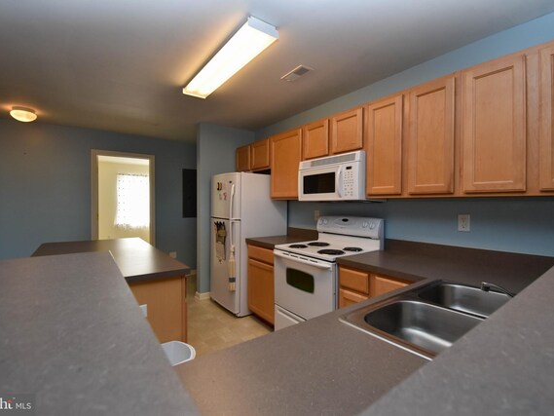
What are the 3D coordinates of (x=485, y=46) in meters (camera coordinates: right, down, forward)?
(1.39, -1.08, 1.81)

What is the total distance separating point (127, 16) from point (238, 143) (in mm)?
2340

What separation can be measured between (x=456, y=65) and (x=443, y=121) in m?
0.59

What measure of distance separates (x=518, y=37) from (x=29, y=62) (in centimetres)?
343

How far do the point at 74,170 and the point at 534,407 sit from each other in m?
4.91

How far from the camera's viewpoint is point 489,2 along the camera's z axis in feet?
4.87

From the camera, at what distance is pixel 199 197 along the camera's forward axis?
3615mm

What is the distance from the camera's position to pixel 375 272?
67.8 inches

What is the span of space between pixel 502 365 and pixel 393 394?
0.17 m

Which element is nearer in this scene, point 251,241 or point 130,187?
point 251,241

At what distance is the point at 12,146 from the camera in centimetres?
359

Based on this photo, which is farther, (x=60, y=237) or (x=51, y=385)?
(x=60, y=237)

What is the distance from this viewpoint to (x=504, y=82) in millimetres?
1474

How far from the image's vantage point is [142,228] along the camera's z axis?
6.27 m

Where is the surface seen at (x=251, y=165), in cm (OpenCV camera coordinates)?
(-32, -54, 346)

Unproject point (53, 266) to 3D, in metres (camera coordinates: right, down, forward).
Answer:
(-0.67, 0.17, 0.83)

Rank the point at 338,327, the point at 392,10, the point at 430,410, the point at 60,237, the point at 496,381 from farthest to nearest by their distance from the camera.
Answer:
the point at 60,237 > the point at 392,10 > the point at 338,327 > the point at 496,381 > the point at 430,410

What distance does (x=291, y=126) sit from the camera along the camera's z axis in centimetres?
344

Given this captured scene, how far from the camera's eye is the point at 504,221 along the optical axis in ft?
5.61

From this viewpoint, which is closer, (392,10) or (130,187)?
(392,10)

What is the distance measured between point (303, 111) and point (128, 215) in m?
4.90

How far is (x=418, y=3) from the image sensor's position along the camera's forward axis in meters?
1.50

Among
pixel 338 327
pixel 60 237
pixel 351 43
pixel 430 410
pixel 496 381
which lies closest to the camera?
pixel 430 410
